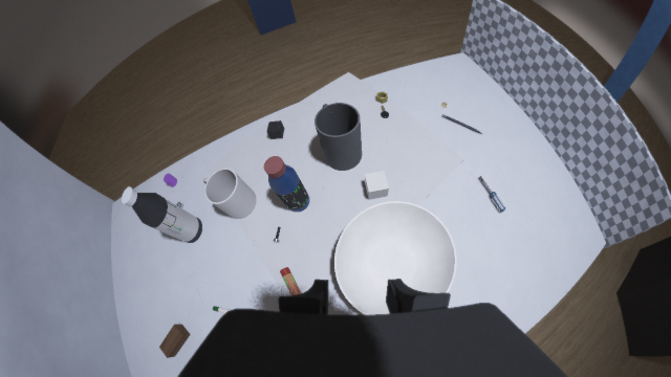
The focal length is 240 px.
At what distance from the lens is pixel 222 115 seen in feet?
5.13

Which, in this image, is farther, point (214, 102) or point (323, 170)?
point (214, 102)

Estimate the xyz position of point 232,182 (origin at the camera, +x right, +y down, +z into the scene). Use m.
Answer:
(-0.209, -0.012, 0.462)

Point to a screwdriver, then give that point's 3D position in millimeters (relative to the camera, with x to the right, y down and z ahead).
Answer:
[495,197], at (309, 17, 400)

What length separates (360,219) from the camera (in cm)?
38.5

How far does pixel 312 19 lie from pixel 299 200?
2.37 m

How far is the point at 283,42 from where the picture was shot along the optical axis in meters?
1.88

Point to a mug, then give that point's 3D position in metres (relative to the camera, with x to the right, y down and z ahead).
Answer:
[344,146], at (0.015, -0.071, 0.402)

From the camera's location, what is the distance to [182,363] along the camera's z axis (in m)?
0.34

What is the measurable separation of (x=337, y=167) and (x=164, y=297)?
0.48 m

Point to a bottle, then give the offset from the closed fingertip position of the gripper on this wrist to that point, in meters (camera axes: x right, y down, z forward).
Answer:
(286,184), offset (-0.086, -0.064, 0.230)

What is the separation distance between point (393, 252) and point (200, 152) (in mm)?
516

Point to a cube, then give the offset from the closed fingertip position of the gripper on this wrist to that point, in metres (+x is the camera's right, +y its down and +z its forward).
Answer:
[376,184], offset (0.059, -0.065, 0.288)

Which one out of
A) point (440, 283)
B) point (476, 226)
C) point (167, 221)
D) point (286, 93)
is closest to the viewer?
point (440, 283)

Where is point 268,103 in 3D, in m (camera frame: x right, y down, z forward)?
(-0.453, -0.581, 1.541)

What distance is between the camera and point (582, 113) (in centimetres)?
31.3

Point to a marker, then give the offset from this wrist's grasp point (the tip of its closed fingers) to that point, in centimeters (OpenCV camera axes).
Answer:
(289, 282), offset (-8.9, 9.9, 25.2)

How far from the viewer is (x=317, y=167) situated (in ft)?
1.60

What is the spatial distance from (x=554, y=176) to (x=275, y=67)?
1.89 m

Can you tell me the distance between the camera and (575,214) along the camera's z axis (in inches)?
14.33

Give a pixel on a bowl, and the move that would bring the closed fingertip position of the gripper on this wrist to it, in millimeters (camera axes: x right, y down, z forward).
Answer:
(393, 254), offset (86, 54, 264)

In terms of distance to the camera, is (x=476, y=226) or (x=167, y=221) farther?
(x=476, y=226)

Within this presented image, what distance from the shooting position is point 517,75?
18.03 inches
